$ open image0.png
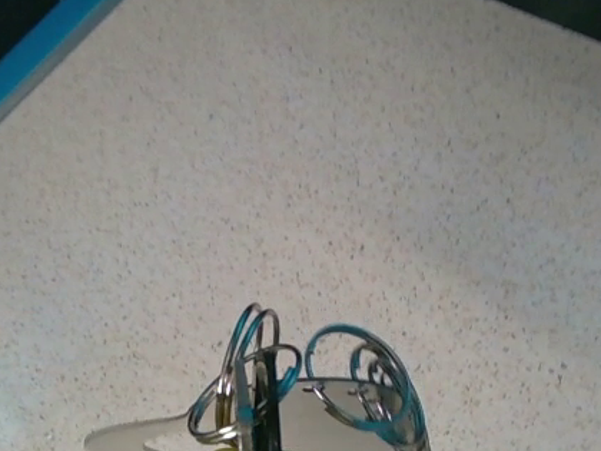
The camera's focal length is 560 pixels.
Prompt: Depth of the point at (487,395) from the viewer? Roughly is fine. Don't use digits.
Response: forty centimetres

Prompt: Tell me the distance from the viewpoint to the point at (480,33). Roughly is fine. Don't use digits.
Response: fifty-four centimetres

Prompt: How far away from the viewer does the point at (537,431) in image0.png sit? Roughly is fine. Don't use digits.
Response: thirty-eight centimetres

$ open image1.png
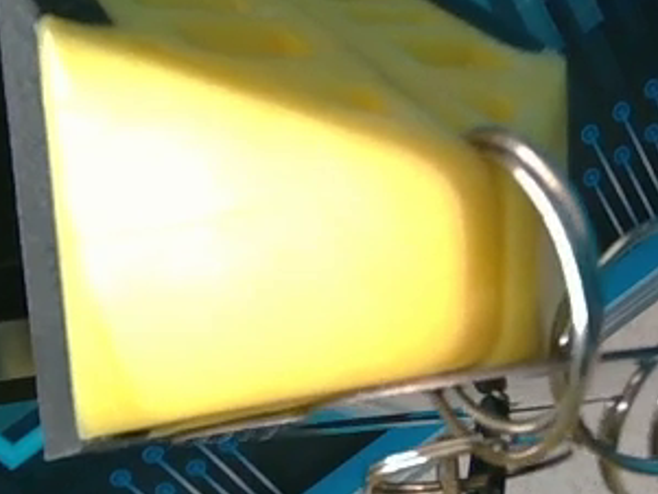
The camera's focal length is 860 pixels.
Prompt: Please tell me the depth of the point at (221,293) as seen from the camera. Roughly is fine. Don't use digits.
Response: six centimetres

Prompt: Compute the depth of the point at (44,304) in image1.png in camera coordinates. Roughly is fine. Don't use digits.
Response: eight centimetres

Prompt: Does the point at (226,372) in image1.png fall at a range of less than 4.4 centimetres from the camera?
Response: no

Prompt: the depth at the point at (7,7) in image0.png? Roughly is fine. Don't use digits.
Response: sixty-seven centimetres

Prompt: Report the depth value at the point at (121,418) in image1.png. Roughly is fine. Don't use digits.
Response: seven centimetres

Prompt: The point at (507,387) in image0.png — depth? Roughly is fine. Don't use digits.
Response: forty centimetres

